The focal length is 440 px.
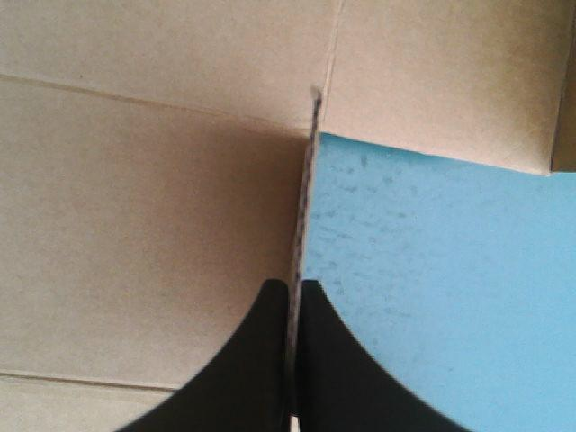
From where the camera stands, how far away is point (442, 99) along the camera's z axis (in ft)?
0.69

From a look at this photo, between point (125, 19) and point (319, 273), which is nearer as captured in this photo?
point (125, 19)

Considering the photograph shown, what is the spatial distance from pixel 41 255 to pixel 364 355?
14.7 centimetres

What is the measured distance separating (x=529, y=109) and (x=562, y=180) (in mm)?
42

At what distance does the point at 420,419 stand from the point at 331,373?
1.8 cm

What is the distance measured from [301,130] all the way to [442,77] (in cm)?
7.2

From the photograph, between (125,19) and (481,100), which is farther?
(481,100)

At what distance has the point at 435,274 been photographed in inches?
8.69

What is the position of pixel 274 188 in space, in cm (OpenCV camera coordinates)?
(-0.6, -0.3, 19.7)

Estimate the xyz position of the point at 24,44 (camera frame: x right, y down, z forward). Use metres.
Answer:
(-0.097, -0.056, 0.166)

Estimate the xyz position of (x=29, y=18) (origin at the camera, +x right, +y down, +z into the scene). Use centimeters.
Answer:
(-9.5, -6.5, 16.6)

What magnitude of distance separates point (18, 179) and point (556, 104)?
246mm

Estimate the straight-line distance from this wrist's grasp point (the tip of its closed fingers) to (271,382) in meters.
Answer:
0.05

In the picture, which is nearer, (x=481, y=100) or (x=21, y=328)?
(x=21, y=328)

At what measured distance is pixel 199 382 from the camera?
0.239 ft

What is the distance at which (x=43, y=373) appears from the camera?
7.28 inches

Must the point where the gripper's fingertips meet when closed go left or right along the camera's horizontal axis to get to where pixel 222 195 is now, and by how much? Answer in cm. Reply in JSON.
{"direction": "left", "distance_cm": 2.9}

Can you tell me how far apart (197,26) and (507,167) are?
6.33 inches

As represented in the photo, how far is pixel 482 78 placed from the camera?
213mm

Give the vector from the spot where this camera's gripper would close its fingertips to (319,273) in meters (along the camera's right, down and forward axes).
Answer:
(0.014, 0.004, 0.084)

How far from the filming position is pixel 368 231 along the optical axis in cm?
20.9

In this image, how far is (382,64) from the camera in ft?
0.66

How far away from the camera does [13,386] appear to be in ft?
0.60

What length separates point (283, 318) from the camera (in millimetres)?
97

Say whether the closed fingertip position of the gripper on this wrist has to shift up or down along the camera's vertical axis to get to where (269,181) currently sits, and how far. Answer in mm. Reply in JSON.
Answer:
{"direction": "up", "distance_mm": 38}
